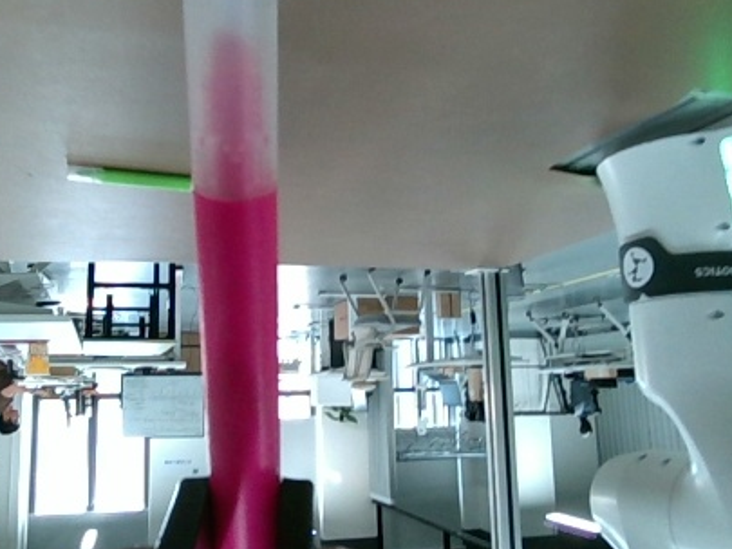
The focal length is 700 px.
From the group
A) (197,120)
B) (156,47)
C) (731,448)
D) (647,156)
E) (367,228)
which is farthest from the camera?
(367,228)

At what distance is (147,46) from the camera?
0.452 metres

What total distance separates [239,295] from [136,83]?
428mm

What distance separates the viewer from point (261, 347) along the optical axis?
0.135 m

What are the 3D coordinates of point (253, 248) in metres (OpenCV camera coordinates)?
(-0.021, -0.005, 0.129)

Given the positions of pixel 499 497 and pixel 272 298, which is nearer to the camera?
pixel 272 298

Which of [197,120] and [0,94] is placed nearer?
[197,120]

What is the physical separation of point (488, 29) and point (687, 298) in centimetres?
32.5

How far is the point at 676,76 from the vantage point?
0.549 metres

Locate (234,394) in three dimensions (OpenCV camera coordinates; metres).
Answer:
(-0.026, 0.024, 0.137)

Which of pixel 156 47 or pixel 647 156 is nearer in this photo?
pixel 156 47

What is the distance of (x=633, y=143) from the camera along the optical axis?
703mm

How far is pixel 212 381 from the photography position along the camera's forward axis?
0.451 feet

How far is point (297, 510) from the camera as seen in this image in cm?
14.3

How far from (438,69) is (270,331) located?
0.419 metres

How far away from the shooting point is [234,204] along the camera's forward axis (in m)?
0.125

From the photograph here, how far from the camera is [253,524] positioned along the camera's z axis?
145 millimetres

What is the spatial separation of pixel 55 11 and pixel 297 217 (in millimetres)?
533

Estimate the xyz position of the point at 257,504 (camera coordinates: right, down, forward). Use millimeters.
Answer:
(-23, 48, 144)

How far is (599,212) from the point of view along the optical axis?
0.965m

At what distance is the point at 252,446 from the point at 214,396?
0.043 ft

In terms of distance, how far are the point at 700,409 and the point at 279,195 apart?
478 millimetres

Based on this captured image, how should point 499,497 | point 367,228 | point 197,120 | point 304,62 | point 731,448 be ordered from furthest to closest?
1. point 499,497
2. point 367,228
3. point 731,448
4. point 304,62
5. point 197,120
